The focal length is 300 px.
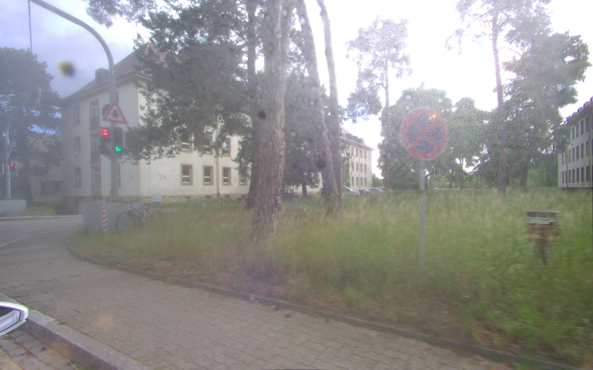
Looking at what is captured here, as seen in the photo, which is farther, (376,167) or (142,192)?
(376,167)

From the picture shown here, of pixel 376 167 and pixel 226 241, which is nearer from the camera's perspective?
pixel 226 241

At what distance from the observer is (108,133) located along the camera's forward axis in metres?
31.9

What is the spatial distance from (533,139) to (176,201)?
151ft

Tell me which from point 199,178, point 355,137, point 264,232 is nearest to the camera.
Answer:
point 264,232

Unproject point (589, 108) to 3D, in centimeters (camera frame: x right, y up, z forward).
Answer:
(4045, 1094, 4195)

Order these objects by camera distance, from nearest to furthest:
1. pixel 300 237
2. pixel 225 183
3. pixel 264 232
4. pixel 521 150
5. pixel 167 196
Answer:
pixel 300 237
pixel 264 232
pixel 167 196
pixel 225 183
pixel 521 150

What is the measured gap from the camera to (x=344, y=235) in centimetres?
436

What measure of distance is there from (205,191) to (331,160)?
27616mm

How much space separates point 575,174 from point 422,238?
6413 cm

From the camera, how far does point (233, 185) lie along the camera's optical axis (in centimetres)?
3893

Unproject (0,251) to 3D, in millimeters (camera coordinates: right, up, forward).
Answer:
(-7438, -1469, 7620)

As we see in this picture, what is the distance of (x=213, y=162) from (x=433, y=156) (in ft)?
114

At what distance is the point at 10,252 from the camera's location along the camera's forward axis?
24.6 feet

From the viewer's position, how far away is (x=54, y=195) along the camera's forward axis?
1828 inches

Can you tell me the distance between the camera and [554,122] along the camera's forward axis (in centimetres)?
3748

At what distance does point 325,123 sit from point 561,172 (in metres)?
72.3

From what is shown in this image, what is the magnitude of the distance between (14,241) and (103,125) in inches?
1072

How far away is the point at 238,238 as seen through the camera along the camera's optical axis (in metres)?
5.62

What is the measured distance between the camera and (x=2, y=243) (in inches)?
351

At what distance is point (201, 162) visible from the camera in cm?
3462

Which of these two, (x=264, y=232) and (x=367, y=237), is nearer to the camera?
(x=367, y=237)

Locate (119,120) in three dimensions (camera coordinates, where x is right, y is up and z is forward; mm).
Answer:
(-5992, 2286, 10250)
